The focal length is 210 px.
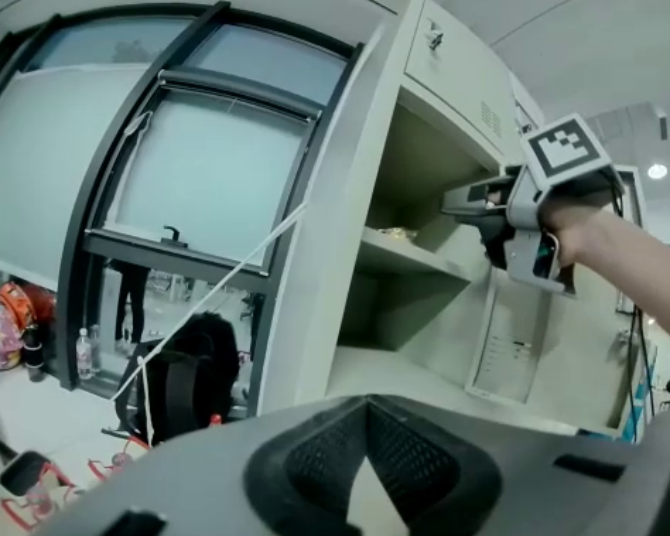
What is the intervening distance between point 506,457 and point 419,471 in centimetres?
3.5

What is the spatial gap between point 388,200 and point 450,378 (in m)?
0.551

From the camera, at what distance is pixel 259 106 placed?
0.896 m

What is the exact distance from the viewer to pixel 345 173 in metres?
0.239

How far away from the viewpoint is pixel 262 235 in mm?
893

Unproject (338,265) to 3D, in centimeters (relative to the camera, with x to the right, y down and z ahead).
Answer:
(0.3, -0.3, 21.2)

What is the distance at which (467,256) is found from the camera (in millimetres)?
379

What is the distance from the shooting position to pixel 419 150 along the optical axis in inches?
15.14

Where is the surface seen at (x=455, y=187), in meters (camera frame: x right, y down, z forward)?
(0.291, -0.207, 0.465)

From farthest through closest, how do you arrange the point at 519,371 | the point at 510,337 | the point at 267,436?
the point at 510,337
the point at 519,371
the point at 267,436

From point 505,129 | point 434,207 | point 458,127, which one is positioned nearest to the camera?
point 458,127

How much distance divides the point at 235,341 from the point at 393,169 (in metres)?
0.921

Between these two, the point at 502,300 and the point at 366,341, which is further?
the point at 366,341

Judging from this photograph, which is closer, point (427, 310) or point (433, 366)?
point (433, 366)

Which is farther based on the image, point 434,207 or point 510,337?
point 434,207

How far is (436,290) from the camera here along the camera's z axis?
43.6cm

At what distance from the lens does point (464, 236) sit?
39.9cm

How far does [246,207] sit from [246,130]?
1.252 feet

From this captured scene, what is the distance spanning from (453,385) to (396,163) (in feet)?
1.577

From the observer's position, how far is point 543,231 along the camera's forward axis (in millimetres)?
138

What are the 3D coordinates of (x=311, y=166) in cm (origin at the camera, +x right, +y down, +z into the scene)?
(-11.0, -45.6, 92.7)

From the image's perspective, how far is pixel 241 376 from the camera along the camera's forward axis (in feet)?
3.148

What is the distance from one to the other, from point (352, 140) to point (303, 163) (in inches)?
29.07
